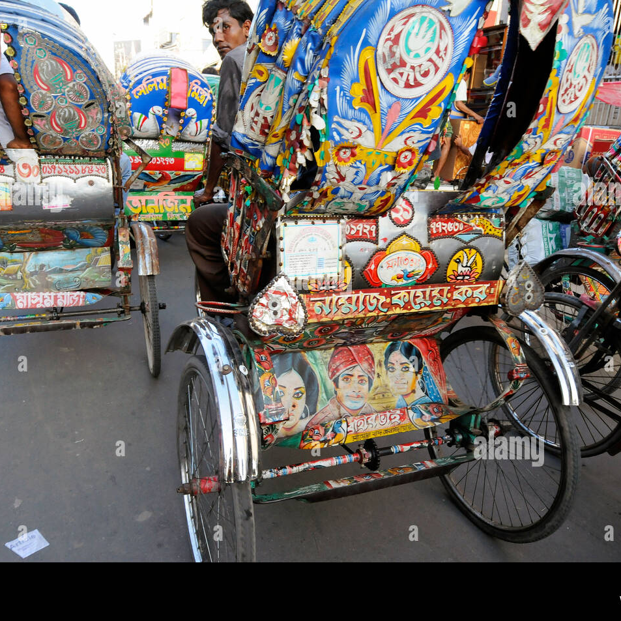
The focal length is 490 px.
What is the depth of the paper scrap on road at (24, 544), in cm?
213.1
